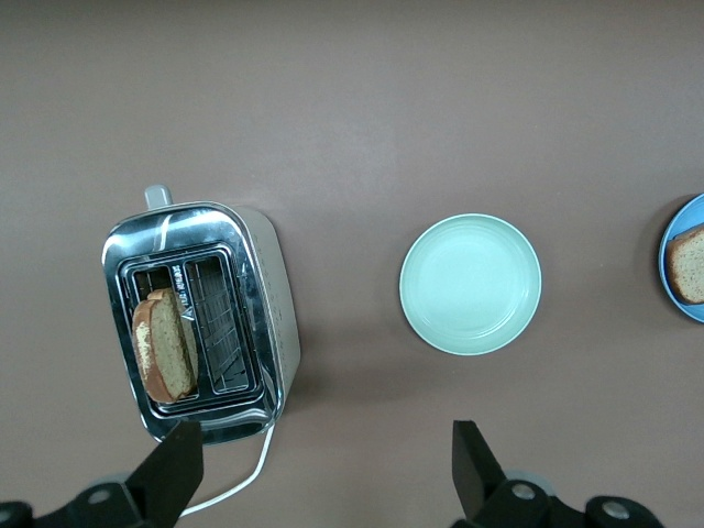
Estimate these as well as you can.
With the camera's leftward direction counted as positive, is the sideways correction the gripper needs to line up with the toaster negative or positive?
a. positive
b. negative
a
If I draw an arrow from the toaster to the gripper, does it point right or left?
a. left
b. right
b
